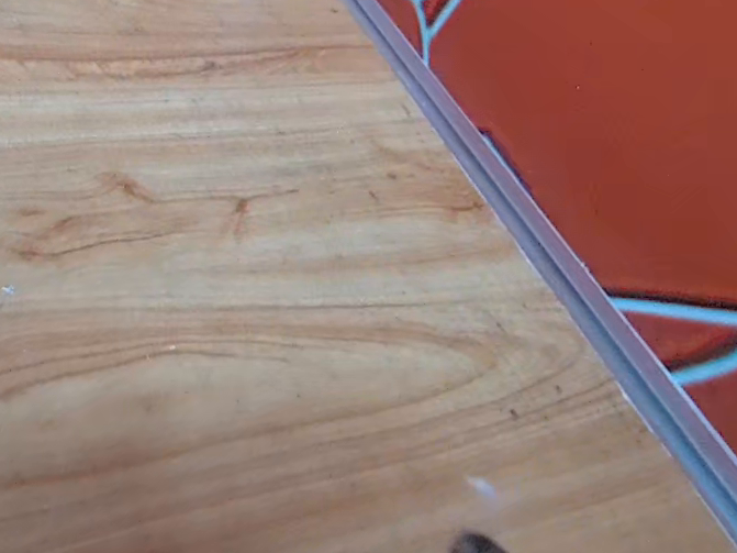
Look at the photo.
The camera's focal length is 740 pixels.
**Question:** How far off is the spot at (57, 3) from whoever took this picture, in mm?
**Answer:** 277 mm

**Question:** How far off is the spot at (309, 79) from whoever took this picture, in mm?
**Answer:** 315 mm

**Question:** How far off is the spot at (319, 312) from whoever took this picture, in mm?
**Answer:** 246 mm

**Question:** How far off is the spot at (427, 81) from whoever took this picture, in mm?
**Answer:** 424 mm

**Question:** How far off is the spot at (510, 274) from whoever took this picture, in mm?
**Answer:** 296 mm

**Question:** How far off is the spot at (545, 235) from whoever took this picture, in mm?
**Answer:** 387 mm

